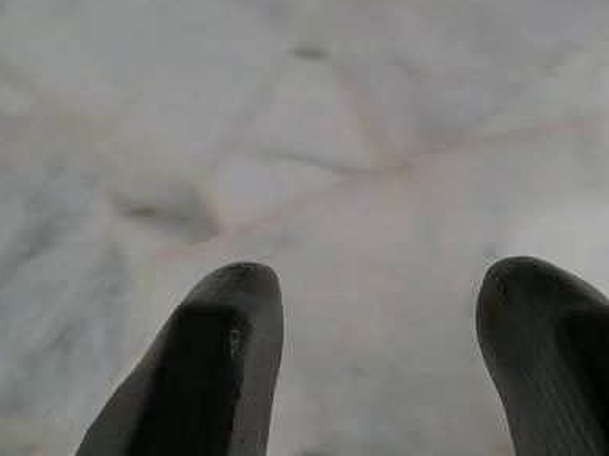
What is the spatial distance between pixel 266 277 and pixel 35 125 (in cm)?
77.3

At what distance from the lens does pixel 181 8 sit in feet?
2.715

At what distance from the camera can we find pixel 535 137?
30.89 inches

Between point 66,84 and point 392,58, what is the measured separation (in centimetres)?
40.7

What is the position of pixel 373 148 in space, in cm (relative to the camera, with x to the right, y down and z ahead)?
(8.5, -9.6, 78.2)

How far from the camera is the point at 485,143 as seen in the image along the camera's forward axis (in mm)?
784

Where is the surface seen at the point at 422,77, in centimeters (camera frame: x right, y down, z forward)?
(14.9, -18.8, 80.3)

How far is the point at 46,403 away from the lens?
2.280ft

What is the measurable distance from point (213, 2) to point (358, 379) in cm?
50.2

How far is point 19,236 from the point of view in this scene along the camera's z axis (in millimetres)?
766

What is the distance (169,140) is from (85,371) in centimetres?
28.6

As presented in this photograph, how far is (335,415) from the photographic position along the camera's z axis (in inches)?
26.32

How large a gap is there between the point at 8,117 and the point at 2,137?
1.06 inches

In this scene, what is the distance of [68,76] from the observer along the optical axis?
0.820 metres

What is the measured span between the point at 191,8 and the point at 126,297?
0.375 metres

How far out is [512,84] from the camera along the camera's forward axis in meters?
0.800

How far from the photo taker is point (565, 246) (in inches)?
29.06

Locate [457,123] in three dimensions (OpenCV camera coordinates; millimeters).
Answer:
(190, -129, 791)
